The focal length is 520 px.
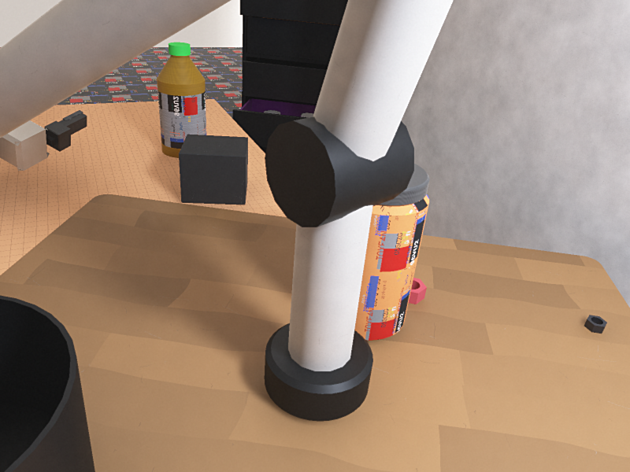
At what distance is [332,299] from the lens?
0.333m

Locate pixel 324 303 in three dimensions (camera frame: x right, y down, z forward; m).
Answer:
(0.006, 0.044, 0.334)

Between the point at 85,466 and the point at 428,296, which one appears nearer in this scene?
the point at 85,466

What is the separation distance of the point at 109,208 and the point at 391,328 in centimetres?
37.7

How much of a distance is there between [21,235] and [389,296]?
40.1 centimetres

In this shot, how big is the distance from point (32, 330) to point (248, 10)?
1.849 metres

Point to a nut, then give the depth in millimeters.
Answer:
[595, 324], 481 millimeters

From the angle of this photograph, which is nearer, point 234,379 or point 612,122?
point 234,379

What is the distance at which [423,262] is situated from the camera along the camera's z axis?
0.569m

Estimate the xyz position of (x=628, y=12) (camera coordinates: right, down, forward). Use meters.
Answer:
(0.355, -0.253, 0.586)

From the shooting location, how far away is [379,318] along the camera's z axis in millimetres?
430

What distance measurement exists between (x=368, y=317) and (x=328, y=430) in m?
0.102

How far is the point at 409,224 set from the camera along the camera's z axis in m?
0.391

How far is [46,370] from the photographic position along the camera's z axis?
1.083ft

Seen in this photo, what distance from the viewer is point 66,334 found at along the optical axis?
291 millimetres

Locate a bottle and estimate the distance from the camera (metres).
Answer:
[180, 99], 0.732 metres

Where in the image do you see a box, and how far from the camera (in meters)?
(213, 169), 0.630 meters

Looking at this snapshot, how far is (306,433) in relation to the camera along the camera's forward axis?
36.0 centimetres

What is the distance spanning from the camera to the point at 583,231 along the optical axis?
2.228ft
